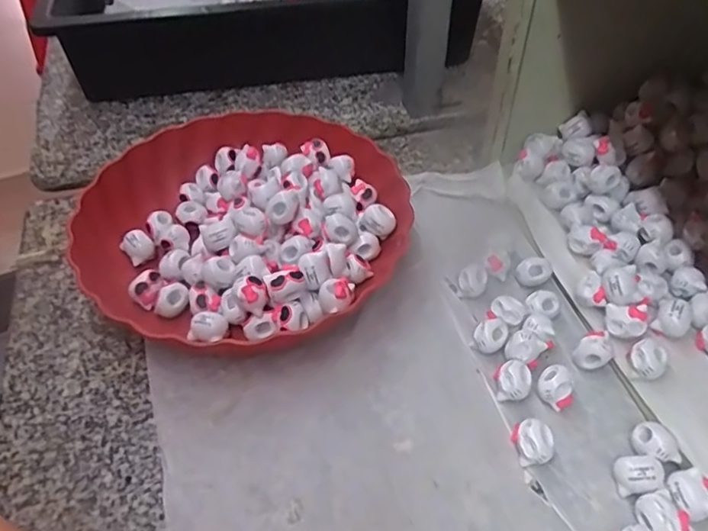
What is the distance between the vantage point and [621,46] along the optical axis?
17.86 inches

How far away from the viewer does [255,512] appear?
33.2 cm

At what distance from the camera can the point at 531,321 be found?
1.290 ft

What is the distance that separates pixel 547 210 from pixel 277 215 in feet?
0.694

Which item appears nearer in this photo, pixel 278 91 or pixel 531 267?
pixel 531 267

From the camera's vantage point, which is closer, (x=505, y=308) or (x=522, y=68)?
(x=505, y=308)

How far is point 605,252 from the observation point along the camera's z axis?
1.360 feet

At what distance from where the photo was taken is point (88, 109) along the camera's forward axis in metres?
0.605

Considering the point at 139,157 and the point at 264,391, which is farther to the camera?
the point at 139,157

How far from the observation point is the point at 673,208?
443 millimetres

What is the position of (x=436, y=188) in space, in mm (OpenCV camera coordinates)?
(72, -67, 511)

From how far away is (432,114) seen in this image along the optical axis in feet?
1.953

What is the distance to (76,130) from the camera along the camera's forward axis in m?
0.578

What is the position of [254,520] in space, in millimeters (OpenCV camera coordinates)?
(-56, 144, 330)

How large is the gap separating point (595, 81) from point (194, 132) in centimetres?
34.0

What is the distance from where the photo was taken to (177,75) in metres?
0.720

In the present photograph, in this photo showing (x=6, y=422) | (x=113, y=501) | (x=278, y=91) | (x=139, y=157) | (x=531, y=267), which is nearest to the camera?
(x=113, y=501)

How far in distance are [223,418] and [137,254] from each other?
157 millimetres

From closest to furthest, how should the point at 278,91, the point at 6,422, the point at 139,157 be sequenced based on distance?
the point at 6,422
the point at 139,157
the point at 278,91

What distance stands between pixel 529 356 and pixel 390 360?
92mm

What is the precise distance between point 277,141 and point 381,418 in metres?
0.269

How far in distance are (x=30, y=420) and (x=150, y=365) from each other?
0.257 feet

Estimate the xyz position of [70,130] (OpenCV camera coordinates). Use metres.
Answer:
(-0.282, -0.134, 0.579)
